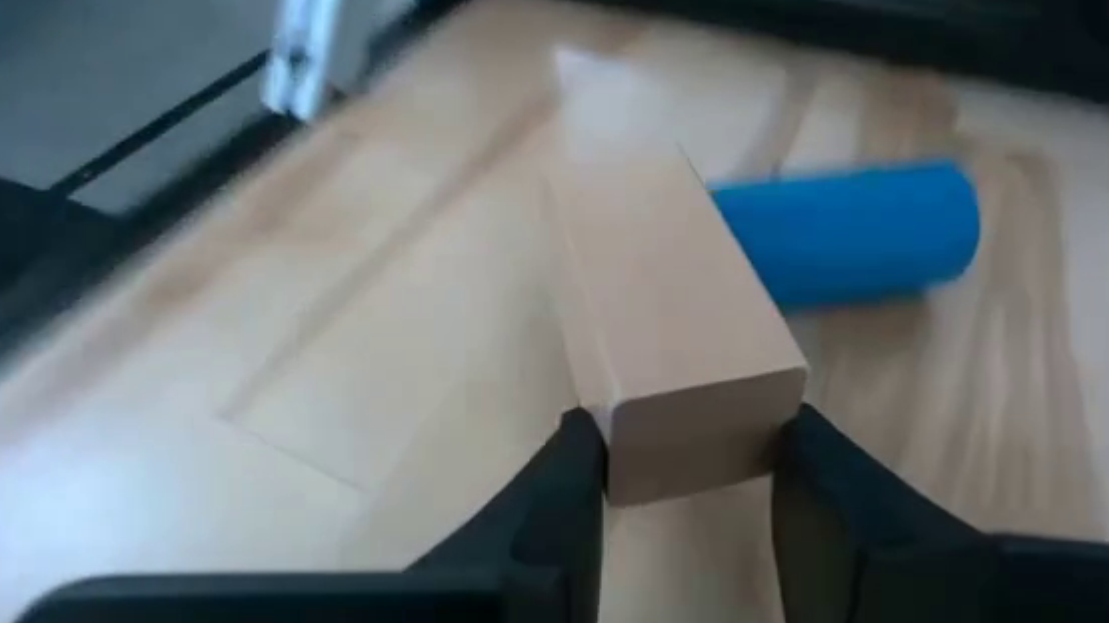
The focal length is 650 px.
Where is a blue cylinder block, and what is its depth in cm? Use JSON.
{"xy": [846, 226], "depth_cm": 12.5}
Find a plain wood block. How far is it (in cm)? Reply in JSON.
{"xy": [652, 326], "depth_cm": 9.3}
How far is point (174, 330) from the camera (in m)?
0.149
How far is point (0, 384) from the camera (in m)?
0.141
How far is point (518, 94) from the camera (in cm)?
20.6
